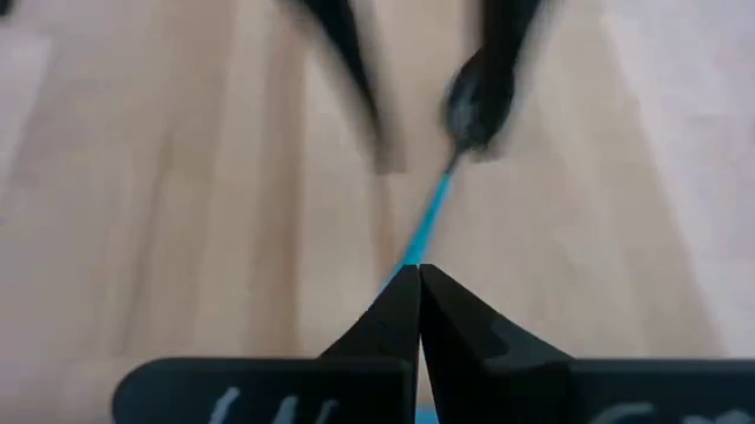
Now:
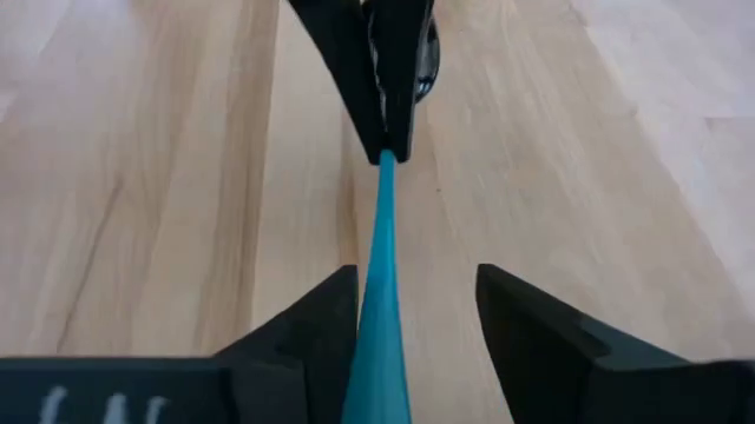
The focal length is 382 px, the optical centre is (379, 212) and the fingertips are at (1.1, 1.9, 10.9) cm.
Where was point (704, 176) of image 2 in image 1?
[686, 173]
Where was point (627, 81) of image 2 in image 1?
[631, 74]
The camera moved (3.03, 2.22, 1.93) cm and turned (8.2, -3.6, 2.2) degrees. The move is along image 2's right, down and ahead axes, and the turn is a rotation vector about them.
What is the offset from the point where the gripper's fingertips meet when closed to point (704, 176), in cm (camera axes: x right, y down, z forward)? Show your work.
Match in image 1: (686, 173)
Lens distortion: small
With the camera's turn undone = (686, 173) rotated by (-8.2, 3.6, -2.2) degrees = (725, 214)
Disparity in y = 214 - 176 = 38 px
Pixels from centre = 214 - 212 = 2 px
Depth = (focal length × move down - pixels from centre × move ahead) / disparity = (382 × 2.22 - 2 × 1.93) / 38 = (848.04 - 3.86) / 38 = 844.18 / 38 = 22.2 cm
Right of the camera ≈ 19.1 cm
Down from the camera ≈ -2.2 cm
Offset = (right, down, depth) - fingertips = (19.1, -2.2, 22.2) - (1.1, 1.9, 10.9) = (18.0, -4.1, 11.3) cm
Would closing now pinch that exact spot? no
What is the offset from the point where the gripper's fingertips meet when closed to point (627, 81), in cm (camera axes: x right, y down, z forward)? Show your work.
Match in image 1: (631, 74)
Lens distortion: small
With the camera's turn undone = (631, 74) rotated by (-8.2, 3.6, -2.2) degrees = (651, 119)
Disparity in y = 119 - 81 = 38 px
Pixels from centre = 119 - 212 = -93 px
Depth = (focal length × move down - pixels from centre × move ahead) / disparity = (382 × 2.22 - (-93) × 1.93) / 38 = (848.04 - (-179.49)) / 38 = 1027.53 / 38 = 27.0 cm
Right of the camera = (x - centre x) × depth / focal length = (627 - 379) × 27.0 / 382 = 17.5 cm
Down from the camera = (y - centre y) × depth / focal length = (81 - 212) × 27.0 / 382 = -9.3 cm
Offset = (right, down, depth) - fingertips = (17.5, -9.3, 27.0) - (1.1, 1.9, 10.9) = (16.4, -11.2, 16.1) cm
Would closing now pinch that exact spot? no
